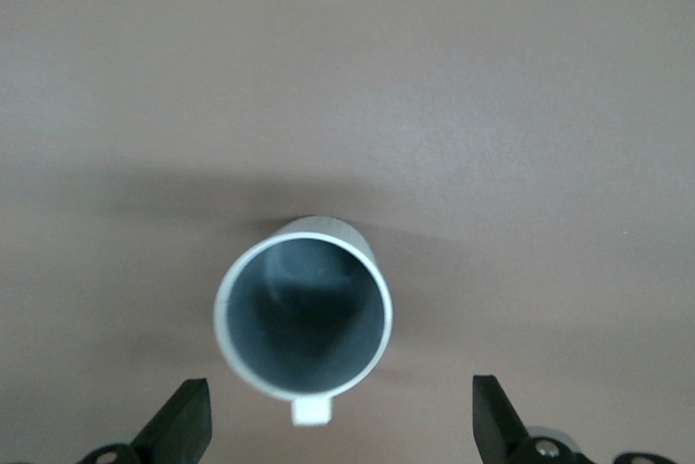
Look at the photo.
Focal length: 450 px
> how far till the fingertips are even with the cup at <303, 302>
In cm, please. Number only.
13.8
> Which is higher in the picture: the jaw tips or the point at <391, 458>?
The jaw tips
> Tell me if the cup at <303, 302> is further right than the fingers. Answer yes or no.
No
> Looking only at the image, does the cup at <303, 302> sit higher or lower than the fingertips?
Higher
